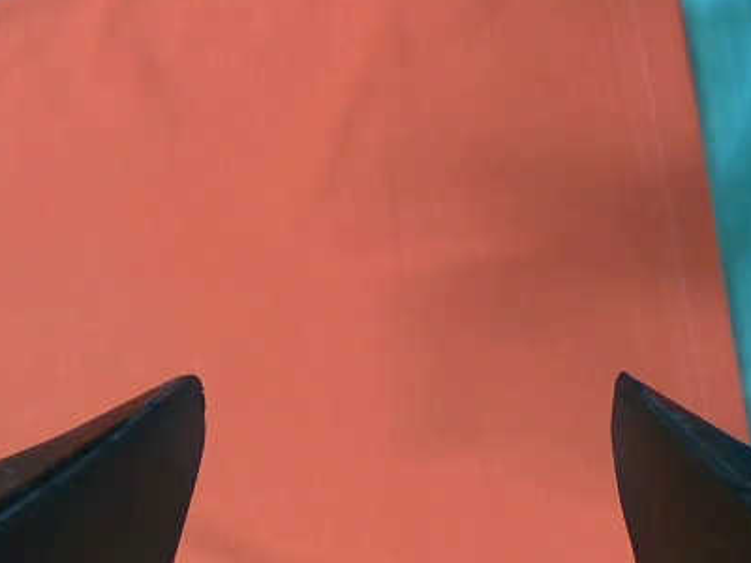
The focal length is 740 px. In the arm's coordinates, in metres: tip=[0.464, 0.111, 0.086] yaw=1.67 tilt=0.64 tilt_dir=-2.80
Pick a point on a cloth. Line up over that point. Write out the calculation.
Cloth: pixel (337, 143)
Spot straight below the gripper: (456, 306)
Offset right in the picture ≈ -0.035 m
Offset up in the picture ≈ 0.047 m
Picture right, in the arm's axes = (cos(yaw), sin(yaw)) = (cos(1.67), sin(1.67)) = (-0.099, 0.995)
Picture up, in the arm's axes = (-sin(yaw), cos(yaw)) = (-0.995, -0.099)
Move = offset right × picture right + offset up × picture up = -0.035 × (-0.099, 0.995) + 0.047 × (-0.995, -0.099) = (-0.043, -0.039) m
New position = tip + move = (0.464, 0.111) + (-0.043, -0.039) = (0.421, 0.072) m
Length of the move = √((-0.043)² + (-0.039)²) = 0.058 m
Lined up already (within 0.02 m)? 0.058 ≥ 0.02, so no
